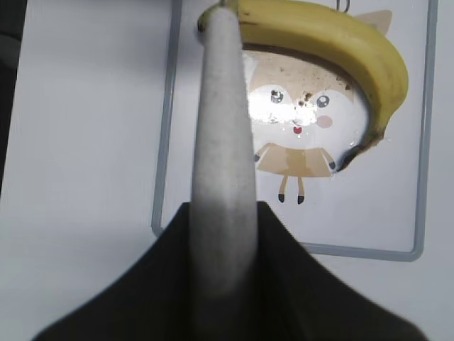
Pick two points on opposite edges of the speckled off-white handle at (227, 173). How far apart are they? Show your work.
Real span ≈ 1.7 cm
Endpoints: (193, 173), (254, 173)
Apparent span = 254 - 193 = 61 px
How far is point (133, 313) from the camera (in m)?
0.062
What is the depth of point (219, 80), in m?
0.104
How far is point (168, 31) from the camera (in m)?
0.296
